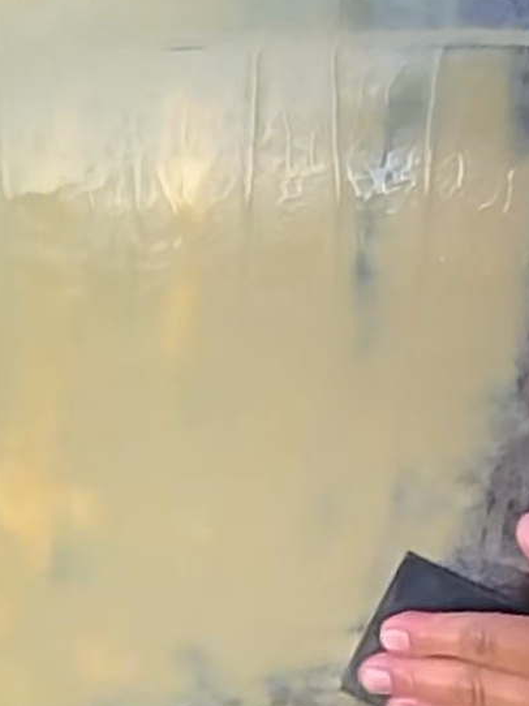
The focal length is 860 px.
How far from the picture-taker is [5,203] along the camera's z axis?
0.413 metres

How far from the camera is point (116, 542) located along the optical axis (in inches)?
17.74

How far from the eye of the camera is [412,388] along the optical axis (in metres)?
0.422

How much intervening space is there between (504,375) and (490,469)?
0.159 ft

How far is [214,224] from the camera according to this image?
1.326 ft

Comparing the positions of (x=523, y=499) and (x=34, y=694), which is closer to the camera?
(x=523, y=499)

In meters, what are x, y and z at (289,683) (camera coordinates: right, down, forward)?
(0.014, 0.162, 0.459)

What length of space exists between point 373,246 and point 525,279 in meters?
0.074

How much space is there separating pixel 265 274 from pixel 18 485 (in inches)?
6.47

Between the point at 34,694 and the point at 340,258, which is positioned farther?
the point at 34,694

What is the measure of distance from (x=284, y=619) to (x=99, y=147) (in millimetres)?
250

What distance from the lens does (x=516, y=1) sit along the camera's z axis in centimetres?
37.6

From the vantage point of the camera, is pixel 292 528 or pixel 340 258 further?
pixel 292 528

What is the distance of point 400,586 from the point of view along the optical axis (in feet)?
1.467

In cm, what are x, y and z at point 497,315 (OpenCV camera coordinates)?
(11.1, -1.8, 40.7)

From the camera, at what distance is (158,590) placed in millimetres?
453

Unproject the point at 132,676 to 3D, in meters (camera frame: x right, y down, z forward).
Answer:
(-0.065, 0.159, 0.465)

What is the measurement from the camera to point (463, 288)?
40.5 centimetres

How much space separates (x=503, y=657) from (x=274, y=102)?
27.9cm

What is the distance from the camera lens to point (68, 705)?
18.79 inches

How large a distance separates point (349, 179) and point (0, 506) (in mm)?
239
